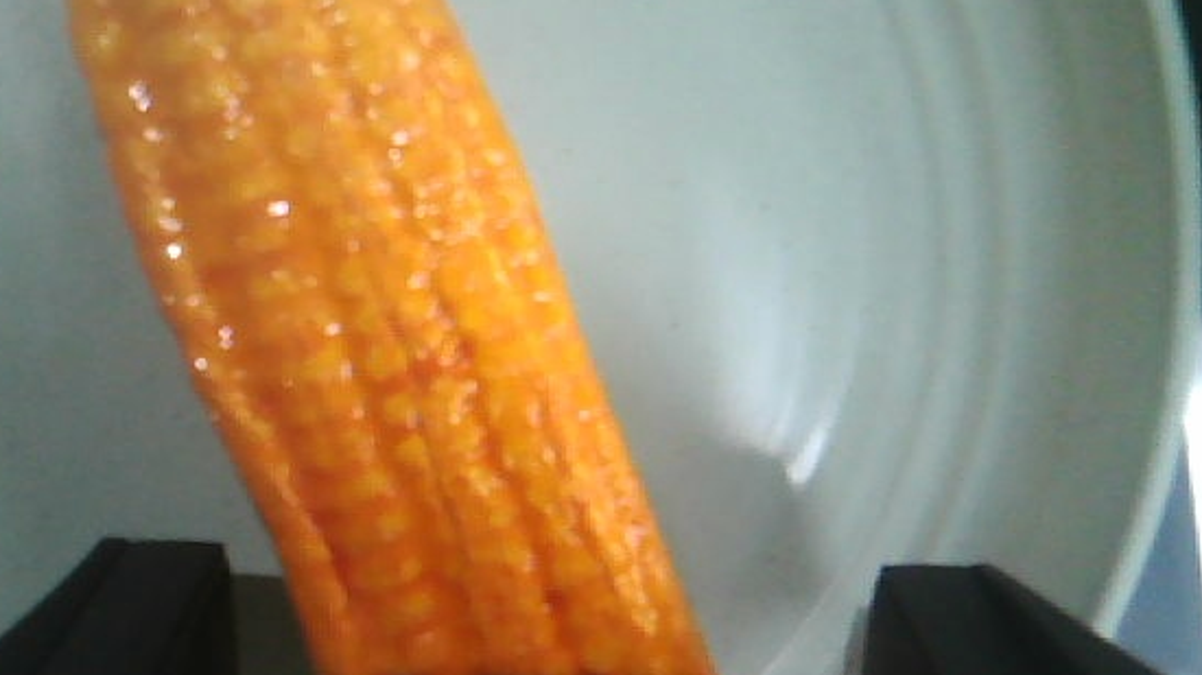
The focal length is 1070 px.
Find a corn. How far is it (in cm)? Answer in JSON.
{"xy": [411, 453], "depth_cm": 10.2}
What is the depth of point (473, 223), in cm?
10.3
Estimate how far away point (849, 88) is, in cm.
14.2
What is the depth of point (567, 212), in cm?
14.0
